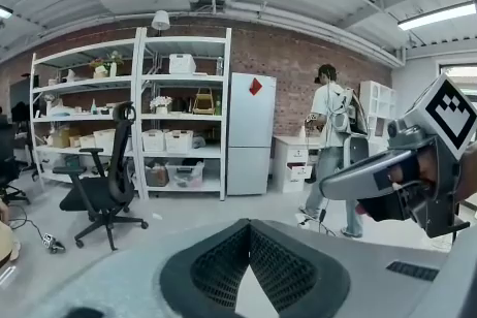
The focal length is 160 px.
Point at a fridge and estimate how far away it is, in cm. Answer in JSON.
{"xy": [251, 93], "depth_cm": 172.4}
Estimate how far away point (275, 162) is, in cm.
240.8
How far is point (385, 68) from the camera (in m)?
2.785
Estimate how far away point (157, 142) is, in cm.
159.5
